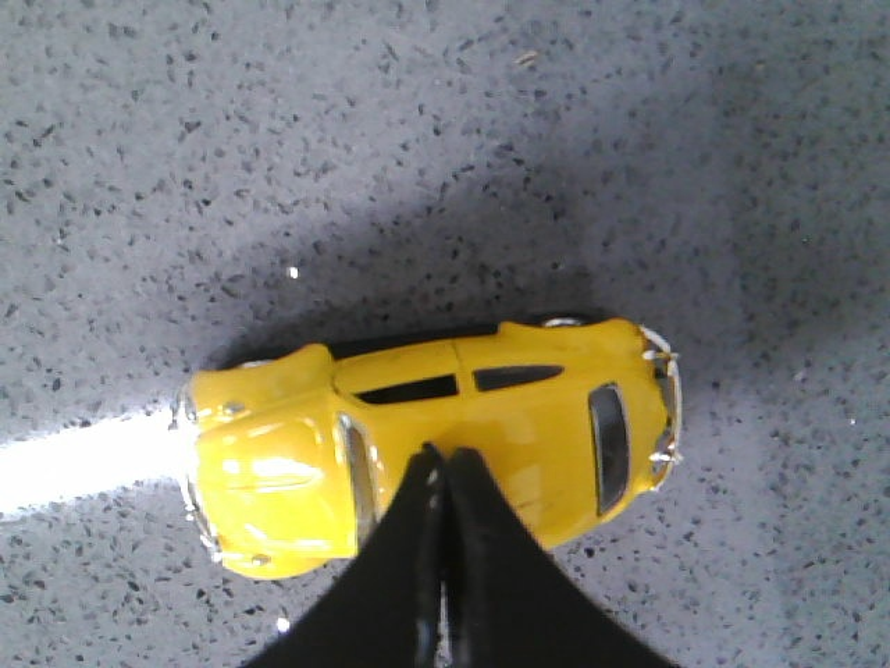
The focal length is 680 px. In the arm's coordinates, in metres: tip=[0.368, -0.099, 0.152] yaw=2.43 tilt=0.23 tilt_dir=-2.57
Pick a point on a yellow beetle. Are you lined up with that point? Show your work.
Yellow beetle: pixel (301, 441)
Where the gripper would land: (437, 419)
Offset right in the image ~ -0.027 m
Offset up in the image ~ 0.008 m, after correcting for the viewing angle (in raw pixels, the point is below the landing spot)
Image right, in the arm's axes = (cos(yaw), sin(yaw)) = (cos(2.43), sin(2.43)) = (-0.757, 0.653)
Image up, in the arm's axes = (-sin(yaw), cos(yaw)) = (-0.653, -0.757)
Move = offset right * image right + offset up * image up = -0.027 * (-0.757, 0.653) + 0.008 * (-0.653, -0.757) = (0.015, -0.024) m
Goal = tip + move = (0.368, -0.099) + (0.015, -0.024) = (0.383, -0.123) m
Distance to move = sqrt(0.015**2 + (-0.024)**2) = 0.028 m
Lined up (within 0.02 m)? 0.028 >= 0.02, so no
